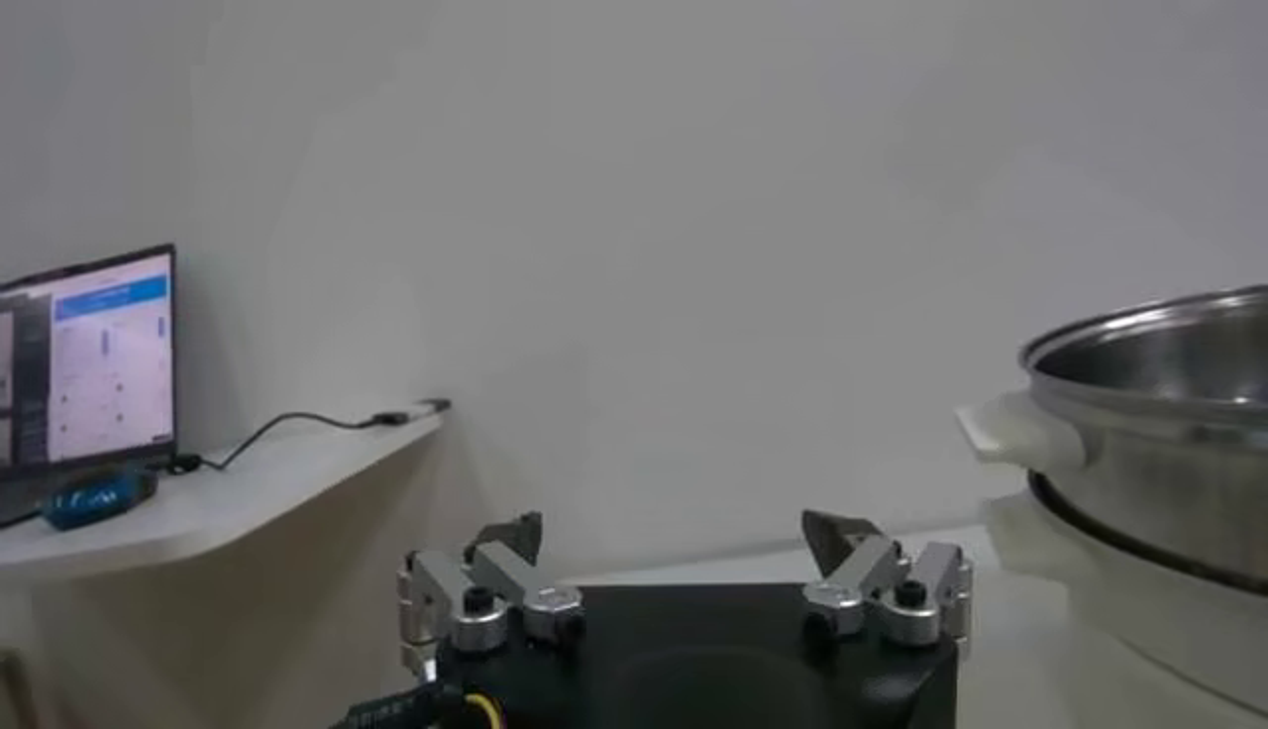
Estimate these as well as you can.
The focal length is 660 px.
(1) What is the true length of the whitish handle at [1015, 434], not its size in pixels? Answer in inches. Tell me briefly.
Solution: It's 2.6 inches long.
